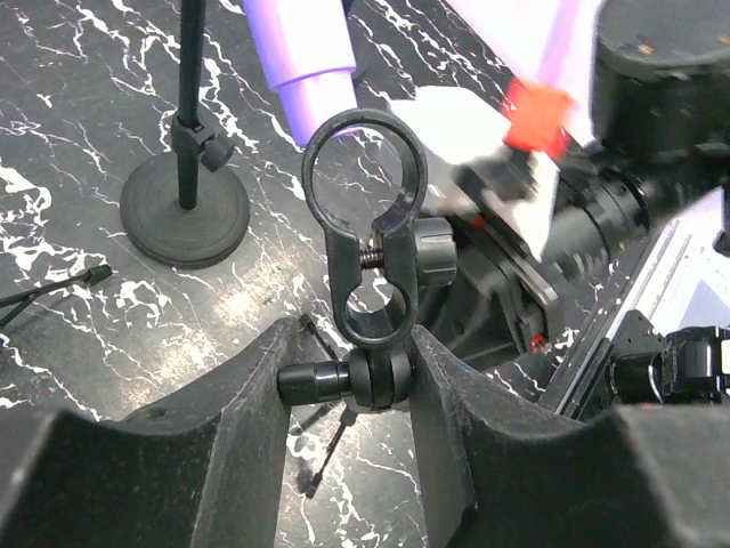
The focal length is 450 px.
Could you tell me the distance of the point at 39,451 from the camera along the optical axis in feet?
0.106

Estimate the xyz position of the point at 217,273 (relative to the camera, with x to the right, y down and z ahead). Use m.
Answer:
(-0.131, -0.004, 0.421)

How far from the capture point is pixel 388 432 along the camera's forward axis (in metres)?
0.064

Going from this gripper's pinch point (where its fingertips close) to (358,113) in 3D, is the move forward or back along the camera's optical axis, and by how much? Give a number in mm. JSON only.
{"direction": "back", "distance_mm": 49}

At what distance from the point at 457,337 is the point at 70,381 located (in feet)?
1.035

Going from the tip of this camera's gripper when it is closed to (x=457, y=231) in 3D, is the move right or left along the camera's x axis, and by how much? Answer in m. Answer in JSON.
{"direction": "right", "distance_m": 0.048}

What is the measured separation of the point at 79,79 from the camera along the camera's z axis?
423 millimetres

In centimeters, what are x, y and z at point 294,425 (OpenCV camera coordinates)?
(-0.9, 2.2, 6.6)

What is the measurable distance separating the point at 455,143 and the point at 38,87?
17.05 inches

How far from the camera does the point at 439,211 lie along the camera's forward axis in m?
0.206

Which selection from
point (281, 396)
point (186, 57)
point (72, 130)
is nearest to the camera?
point (281, 396)

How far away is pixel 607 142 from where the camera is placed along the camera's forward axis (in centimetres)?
21.2

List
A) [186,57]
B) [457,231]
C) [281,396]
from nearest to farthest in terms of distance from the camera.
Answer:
[281,396]
[457,231]
[186,57]

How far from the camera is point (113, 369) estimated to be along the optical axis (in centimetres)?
37.0

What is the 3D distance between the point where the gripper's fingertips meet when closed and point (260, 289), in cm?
29.6

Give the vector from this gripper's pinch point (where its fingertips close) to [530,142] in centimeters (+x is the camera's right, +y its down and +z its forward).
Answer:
(6.0, -6.4, 0.0)

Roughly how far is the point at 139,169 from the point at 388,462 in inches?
16.37

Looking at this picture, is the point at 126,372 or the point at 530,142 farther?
the point at 126,372

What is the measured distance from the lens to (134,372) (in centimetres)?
37.5

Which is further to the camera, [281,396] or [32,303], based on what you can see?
[32,303]

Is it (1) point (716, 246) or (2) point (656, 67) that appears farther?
(1) point (716, 246)

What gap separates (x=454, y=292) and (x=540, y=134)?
0.291 ft

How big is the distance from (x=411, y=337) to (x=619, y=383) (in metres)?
0.513

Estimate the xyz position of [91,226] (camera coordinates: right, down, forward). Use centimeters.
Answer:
(-23.5, -4.5, 39.3)

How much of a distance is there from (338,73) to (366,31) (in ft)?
1.592

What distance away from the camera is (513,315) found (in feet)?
0.681

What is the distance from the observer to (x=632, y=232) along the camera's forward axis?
21.8cm
